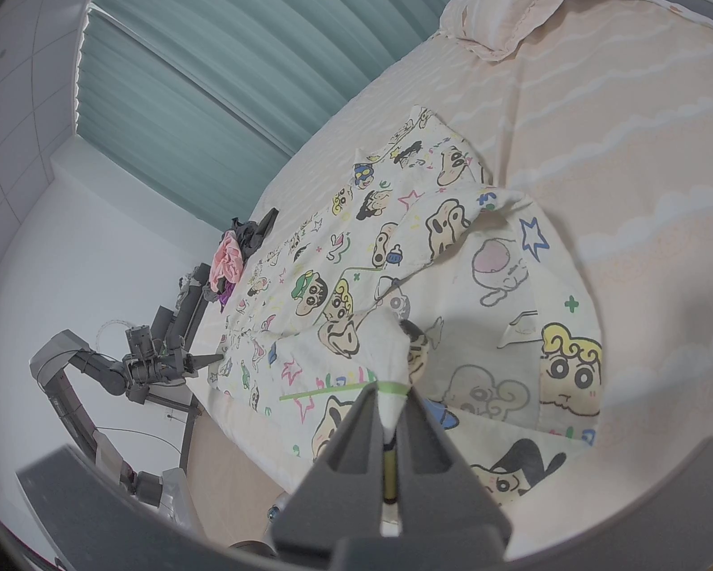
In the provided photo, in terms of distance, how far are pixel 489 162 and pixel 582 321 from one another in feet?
0.503

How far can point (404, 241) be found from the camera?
7.21 inches

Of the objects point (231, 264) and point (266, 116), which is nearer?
point (231, 264)

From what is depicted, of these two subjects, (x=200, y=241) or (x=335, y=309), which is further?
(x=200, y=241)

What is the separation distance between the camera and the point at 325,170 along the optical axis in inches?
21.67

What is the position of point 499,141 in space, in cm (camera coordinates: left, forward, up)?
(-12.8, 16.1, 12.9)

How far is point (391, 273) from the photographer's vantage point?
0.617ft

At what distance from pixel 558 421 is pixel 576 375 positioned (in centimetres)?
2.2

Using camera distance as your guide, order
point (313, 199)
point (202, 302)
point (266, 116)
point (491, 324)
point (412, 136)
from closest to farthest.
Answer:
1. point (491, 324)
2. point (412, 136)
3. point (313, 199)
4. point (266, 116)
5. point (202, 302)

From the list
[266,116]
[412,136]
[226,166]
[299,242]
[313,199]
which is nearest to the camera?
[412,136]

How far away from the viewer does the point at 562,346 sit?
0.084 meters

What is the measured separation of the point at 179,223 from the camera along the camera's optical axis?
223.4 centimetres

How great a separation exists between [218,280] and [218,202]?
1.843m

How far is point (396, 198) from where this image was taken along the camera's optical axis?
21.5cm

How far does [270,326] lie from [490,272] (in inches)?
11.51

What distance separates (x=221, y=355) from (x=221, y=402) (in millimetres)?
97

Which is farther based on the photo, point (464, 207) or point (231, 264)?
point (231, 264)

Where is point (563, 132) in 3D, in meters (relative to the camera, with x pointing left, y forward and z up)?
(-0.167, 0.118, 0.123)

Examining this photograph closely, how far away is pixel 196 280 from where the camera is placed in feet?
7.626

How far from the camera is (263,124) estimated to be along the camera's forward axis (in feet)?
4.693

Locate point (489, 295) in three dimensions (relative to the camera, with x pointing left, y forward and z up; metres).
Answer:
(-0.075, 0.118, -0.007)

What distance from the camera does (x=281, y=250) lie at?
0.465 meters

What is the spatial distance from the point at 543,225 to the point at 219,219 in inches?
114.45
